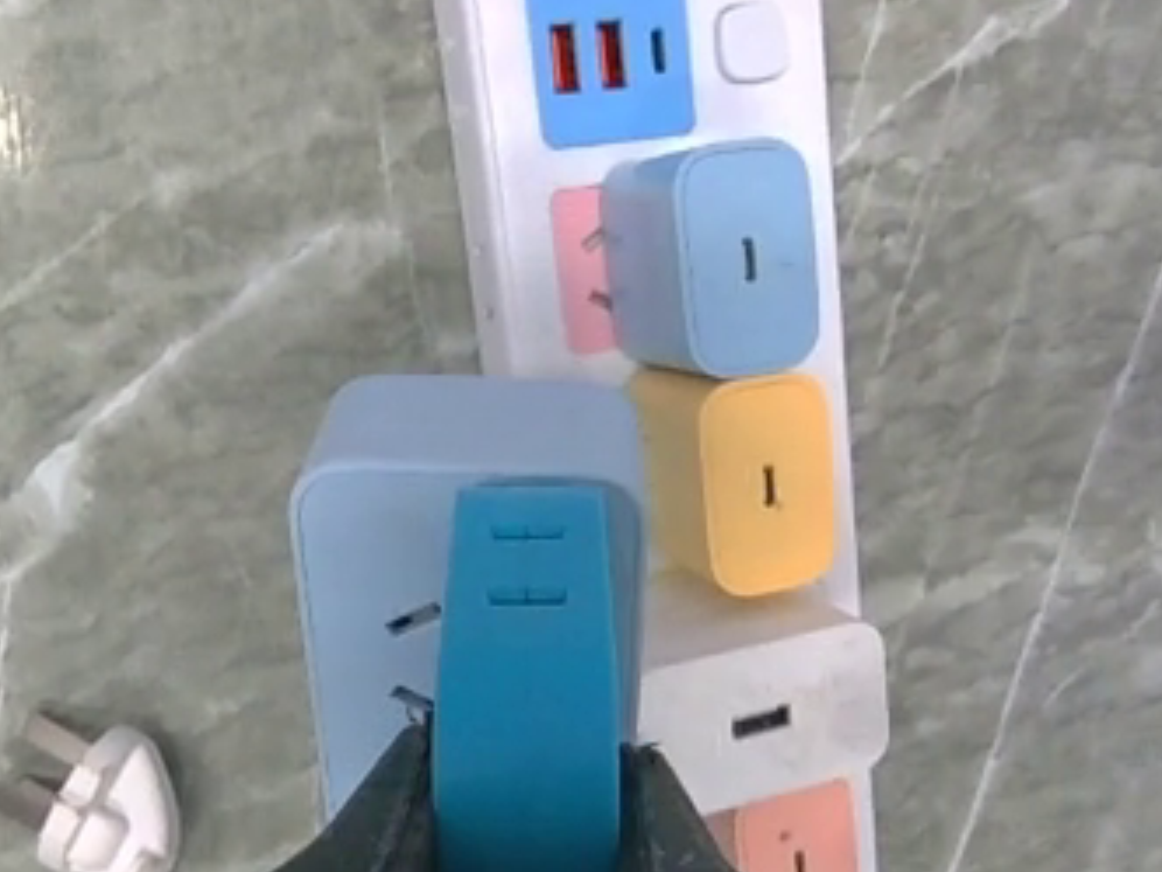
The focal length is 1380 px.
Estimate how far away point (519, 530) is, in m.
0.14
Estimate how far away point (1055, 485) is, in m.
0.37
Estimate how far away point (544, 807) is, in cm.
12.0
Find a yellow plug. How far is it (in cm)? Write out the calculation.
Pixel: (736, 450)
Endpoints: (729, 381), (742, 598)
Apparent size = sqrt((742 - 729)^2 + (598 - 381)^2) = 217 px
True size: about 4.2 cm
Depth = focal length * true size / apparent size = 1380 * 4.2 / 217 = 26.7 cm
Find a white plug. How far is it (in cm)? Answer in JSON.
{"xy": [106, 817], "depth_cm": 30.4}
